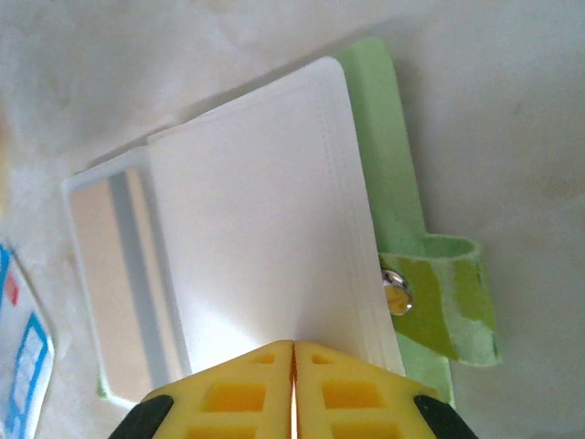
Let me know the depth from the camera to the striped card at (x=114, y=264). That's 13.6 cm.
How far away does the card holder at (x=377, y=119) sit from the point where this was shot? 7.3 cm, roughly.
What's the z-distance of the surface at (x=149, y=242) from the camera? It's 12.1 cm away.
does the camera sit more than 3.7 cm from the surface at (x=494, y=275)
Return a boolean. True
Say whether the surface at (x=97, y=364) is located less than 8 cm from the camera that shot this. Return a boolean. False
